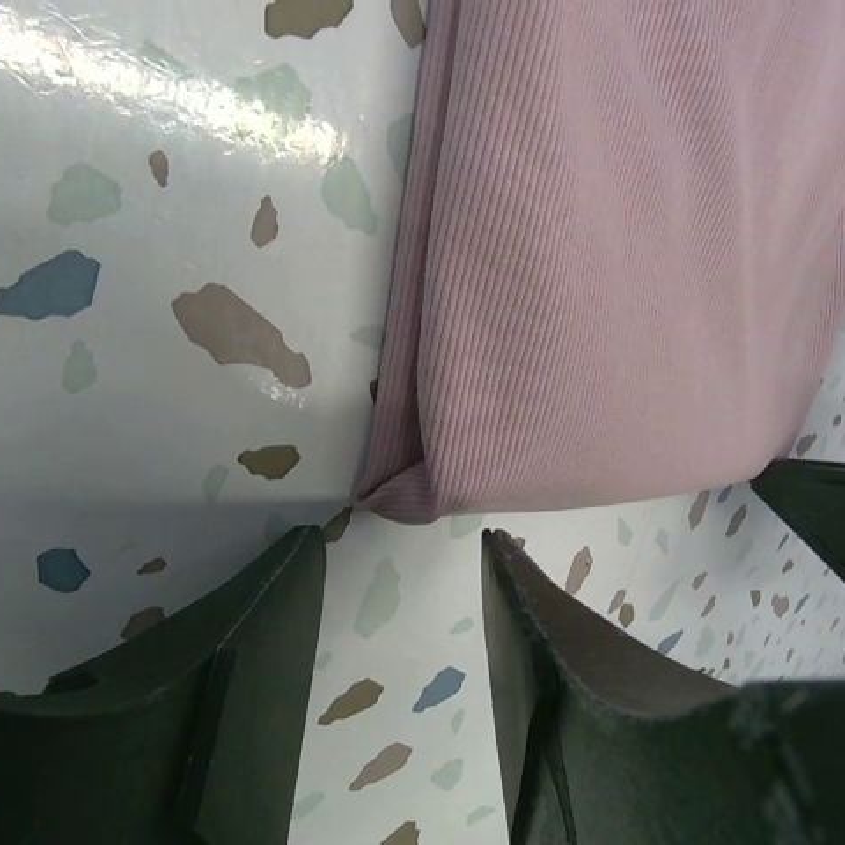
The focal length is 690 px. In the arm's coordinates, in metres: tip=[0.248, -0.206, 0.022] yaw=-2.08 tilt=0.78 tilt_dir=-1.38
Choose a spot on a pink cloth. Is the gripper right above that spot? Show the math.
Pink cloth: pixel (646, 183)
Spot straight below the gripper: (372, 522)
Error right in the image: about 0.070 m
Error up in the image: about 0.072 m
Image right, in the arm's axes = (cos(yaw), sin(yaw)) = (cos(-2.08), sin(-2.08)) = (-0.487, -0.873)
Image up, in the arm's axes = (-sin(yaw), cos(yaw)) = (0.873, -0.487)
Move = error right * image right + error up * image up = 0.070 * (-0.487, -0.873) + 0.072 * (0.873, -0.487) = (0.029, -0.096) m
New position = tip + move = (0.248, -0.206) + (0.029, -0.096) = (0.277, -0.302) m
Length of the move = sqrt(0.029^2 + (-0.096)^2) = 0.100 m
Lined up (within 0.02 m)? 0.100 >= 0.02, so no
